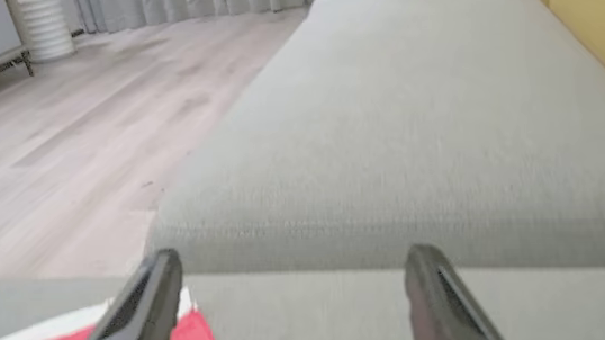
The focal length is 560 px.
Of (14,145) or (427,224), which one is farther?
(14,145)

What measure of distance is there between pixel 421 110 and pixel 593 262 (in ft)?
0.841

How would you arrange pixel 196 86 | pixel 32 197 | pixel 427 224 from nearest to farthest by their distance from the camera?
pixel 427 224
pixel 32 197
pixel 196 86

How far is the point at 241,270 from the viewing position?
1.764ft

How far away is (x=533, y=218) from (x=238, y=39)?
263.7 cm

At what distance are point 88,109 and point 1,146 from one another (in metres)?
0.365

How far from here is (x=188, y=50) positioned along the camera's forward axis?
2.953 m

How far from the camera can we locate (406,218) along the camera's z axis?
0.508 m

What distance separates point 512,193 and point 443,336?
45.1 cm

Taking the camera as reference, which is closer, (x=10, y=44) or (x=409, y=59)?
(x=409, y=59)

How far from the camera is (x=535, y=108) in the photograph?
2.061ft

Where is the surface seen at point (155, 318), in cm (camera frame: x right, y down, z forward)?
(-2.4, 2.4, 8.8)

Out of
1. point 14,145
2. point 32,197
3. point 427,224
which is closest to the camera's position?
point 427,224

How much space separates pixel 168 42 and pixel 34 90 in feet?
2.712

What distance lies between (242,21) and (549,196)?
123.27 inches

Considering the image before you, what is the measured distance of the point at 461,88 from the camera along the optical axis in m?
0.704

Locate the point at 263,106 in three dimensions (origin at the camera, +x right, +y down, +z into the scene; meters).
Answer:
(-0.054, -0.087, 0.776)

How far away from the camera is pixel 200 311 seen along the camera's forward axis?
1.173ft

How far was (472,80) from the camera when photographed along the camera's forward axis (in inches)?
28.49

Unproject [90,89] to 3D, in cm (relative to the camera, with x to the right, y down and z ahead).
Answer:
(-95.2, -35.9, 249.7)

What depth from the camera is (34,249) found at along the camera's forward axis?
1.259 m

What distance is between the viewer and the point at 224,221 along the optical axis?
552mm

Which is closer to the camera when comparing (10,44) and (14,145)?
(14,145)
